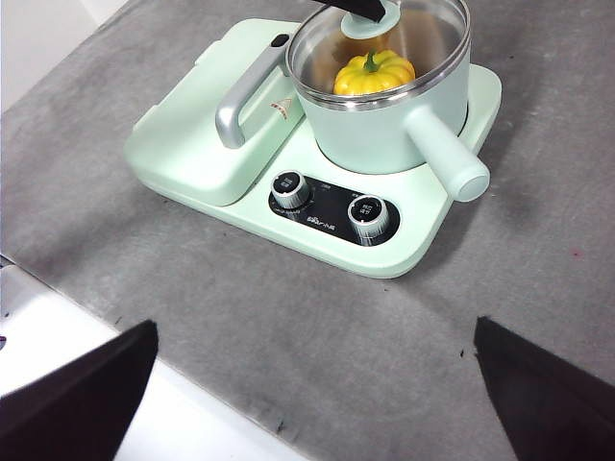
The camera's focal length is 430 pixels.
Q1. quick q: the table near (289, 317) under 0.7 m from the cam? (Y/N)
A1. Y.

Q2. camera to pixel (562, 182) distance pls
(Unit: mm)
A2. About 416 mm.

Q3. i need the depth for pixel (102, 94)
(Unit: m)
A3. It's about 0.740 m away.

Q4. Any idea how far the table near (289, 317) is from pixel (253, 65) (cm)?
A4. Close to 25.4 cm.

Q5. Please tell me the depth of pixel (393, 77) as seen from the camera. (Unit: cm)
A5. That's 40.4 cm.

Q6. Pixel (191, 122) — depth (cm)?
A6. It's 47.5 cm away.

